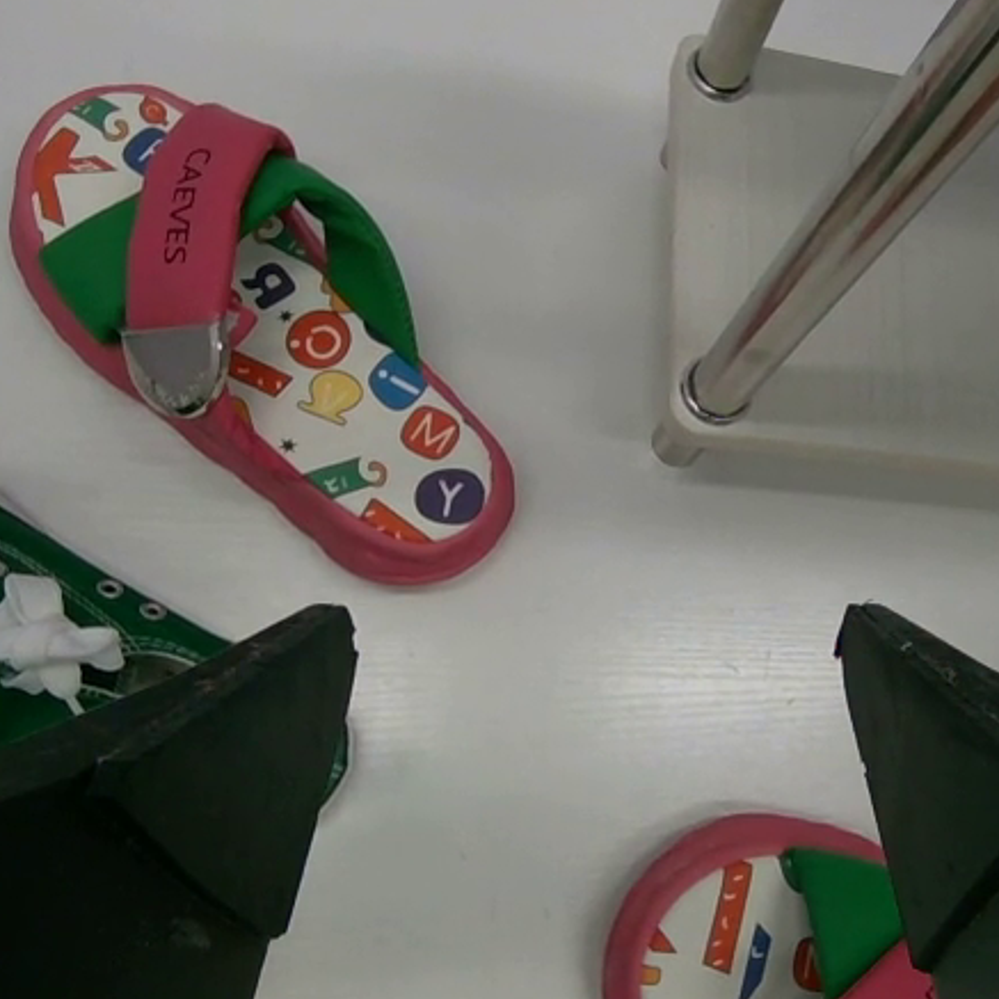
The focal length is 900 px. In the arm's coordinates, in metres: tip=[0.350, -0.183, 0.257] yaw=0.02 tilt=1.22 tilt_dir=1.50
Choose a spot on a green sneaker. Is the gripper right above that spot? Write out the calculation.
Green sneaker: at (17, 636)
Where the gripper would land: (483, 739)
Offset right in the image ≈ -0.149 m
Offset up in the image ≈ 0.021 m
Image right, in the arm's axes = (cos(yaw), sin(yaw)) = (cos(0.02), sin(0.02)) = (1.000, 0.020)
Image up, in the arm's axes = (-sin(yaw), cos(yaw)) = (-0.020, 1.000)
Move = offset right × image right + offset up × image up = -0.149 × (1.000, 0.020) + 0.021 × (-0.020, 1.000) = (-0.149, 0.018) m
New position = tip + move = (0.350, -0.183) + (-0.149, 0.018) = (0.201, -0.165) m
Length of the move = √((-0.149)² + 0.018²) = 0.150 m
Lined up (within 0.02 m)? 0.150 ≥ 0.02, so no
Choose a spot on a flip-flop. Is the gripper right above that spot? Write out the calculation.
Flip-flop: at (174, 261)
Where the gripper would land: (483, 739)
Offset right in the image ≈ -0.125 m
Offset up in the image ≈ 0.160 m
Image right, in the arm's axes = (cos(yaw), sin(yaw)) = (cos(0.02), sin(0.02)) = (1.000, 0.020)
Image up, in the arm's axes = (-sin(yaw), cos(yaw)) = (-0.020, 1.000)
Move = offset right × image right + offset up × image up = -0.125 × (1.000, 0.020) + 0.160 × (-0.020, 1.000) = (-0.128, 0.158) m
New position = tip + move = (0.350, -0.183) + (-0.128, 0.158) = (0.222, -0.025) m
Length of the move = √((-0.128)² + 0.158²) = 0.203 m
Lined up (within 0.02 m)? 0.203 ≥ 0.02, so no
